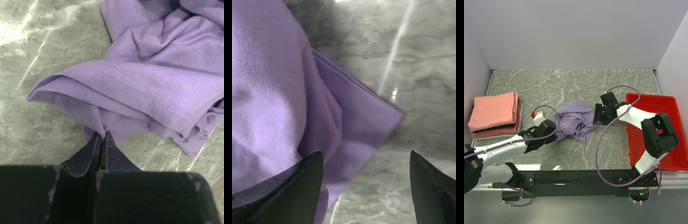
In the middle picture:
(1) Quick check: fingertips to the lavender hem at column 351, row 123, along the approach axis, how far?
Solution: Approximately 22mm.
